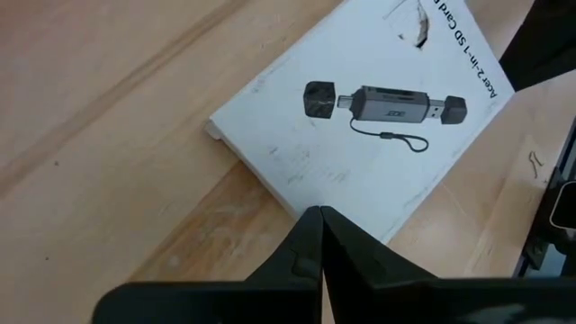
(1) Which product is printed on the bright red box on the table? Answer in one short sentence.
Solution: The box is white, not red, and it shows an Acer 2-in-1 SD card reader.
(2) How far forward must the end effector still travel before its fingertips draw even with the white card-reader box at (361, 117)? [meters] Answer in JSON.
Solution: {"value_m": 0.005}
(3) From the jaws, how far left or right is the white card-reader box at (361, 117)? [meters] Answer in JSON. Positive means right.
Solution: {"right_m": 0.015}
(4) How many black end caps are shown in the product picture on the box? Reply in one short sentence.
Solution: Two black end caps are shown in the picture.
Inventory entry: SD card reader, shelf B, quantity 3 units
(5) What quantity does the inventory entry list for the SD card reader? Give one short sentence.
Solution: The entry lists 3 units.
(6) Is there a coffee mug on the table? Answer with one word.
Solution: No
